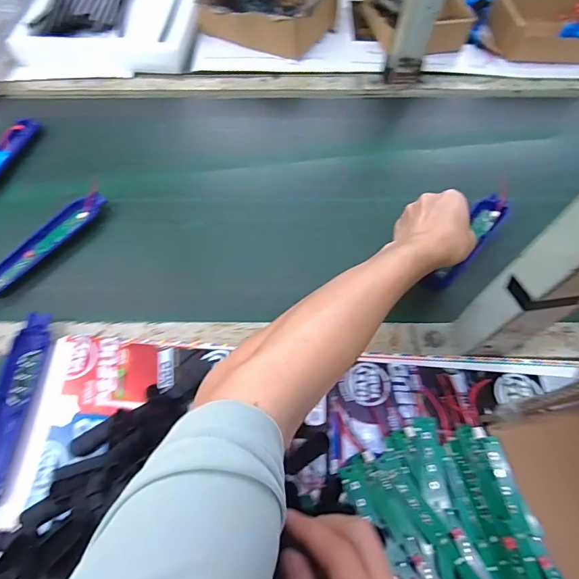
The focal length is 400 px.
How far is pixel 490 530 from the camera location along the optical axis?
1.147 ft

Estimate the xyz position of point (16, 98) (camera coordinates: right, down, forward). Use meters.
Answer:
(-0.455, -0.318, 0.602)

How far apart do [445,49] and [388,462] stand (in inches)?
26.32

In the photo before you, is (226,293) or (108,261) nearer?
(108,261)

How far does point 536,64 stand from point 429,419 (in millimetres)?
685

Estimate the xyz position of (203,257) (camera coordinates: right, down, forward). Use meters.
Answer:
(-0.125, -0.050, 0.564)

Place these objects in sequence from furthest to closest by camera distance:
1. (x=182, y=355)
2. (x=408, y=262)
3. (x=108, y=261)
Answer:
(x=108, y=261), (x=182, y=355), (x=408, y=262)

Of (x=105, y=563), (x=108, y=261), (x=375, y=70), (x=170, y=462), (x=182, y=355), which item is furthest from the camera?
(x=375, y=70)

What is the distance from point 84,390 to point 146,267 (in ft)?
0.63

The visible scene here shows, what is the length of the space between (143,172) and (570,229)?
1.600 ft

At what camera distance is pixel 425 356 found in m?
0.43

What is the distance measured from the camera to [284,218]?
575 millimetres

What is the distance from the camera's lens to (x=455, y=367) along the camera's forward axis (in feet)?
1.40

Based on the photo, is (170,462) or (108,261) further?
(108,261)

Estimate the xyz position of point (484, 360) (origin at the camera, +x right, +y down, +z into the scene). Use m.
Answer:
(0.194, 0.067, 0.432)

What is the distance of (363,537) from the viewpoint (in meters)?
0.28

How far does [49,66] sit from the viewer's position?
632 millimetres

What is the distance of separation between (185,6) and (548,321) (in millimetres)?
716

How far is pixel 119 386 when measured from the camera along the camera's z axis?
1.279 ft

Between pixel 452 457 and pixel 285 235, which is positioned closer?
pixel 452 457

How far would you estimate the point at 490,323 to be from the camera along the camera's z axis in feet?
1.26

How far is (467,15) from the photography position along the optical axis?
0.67 meters

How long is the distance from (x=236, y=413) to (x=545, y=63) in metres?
0.82
